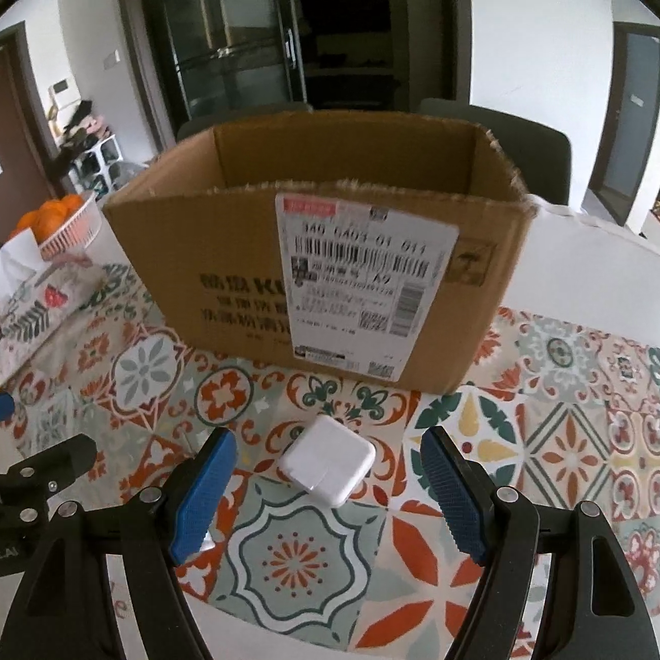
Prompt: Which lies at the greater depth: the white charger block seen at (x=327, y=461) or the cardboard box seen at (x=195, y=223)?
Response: The white charger block

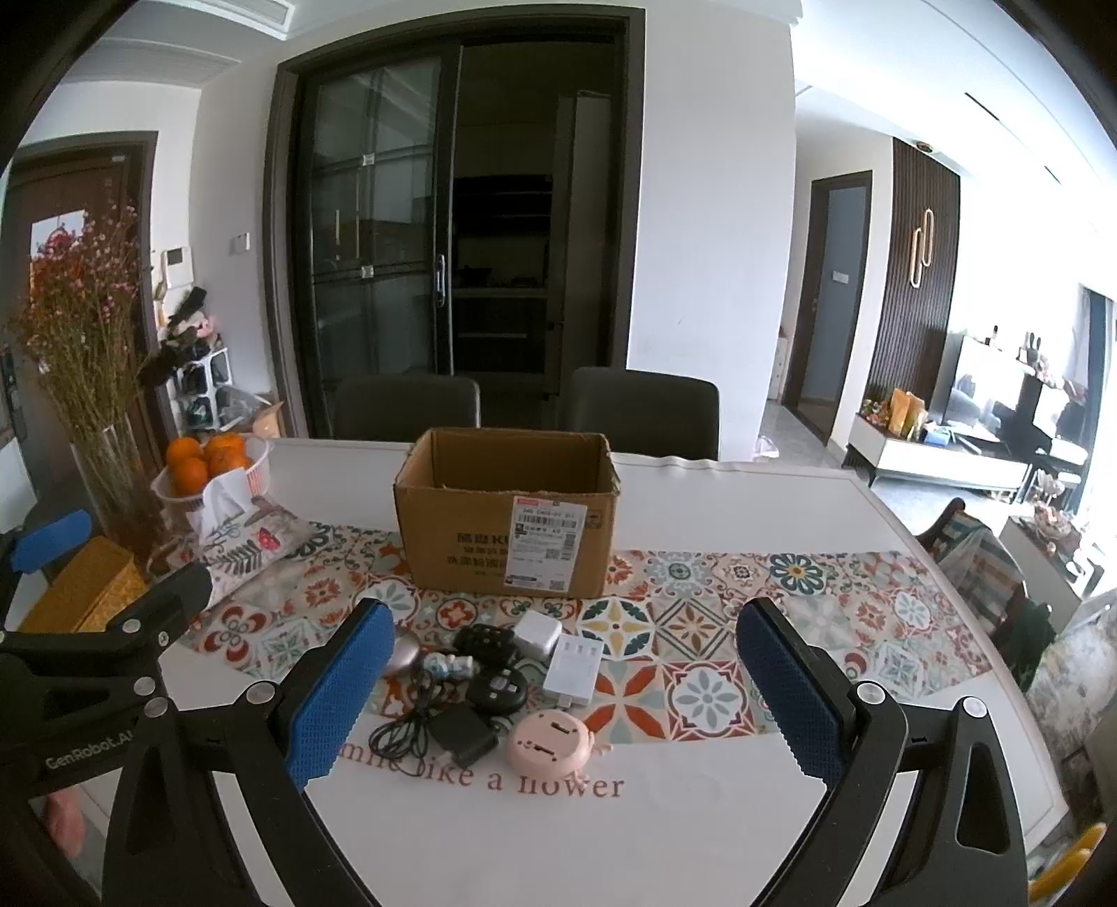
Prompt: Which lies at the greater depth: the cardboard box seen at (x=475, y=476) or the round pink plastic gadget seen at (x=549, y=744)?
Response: The cardboard box

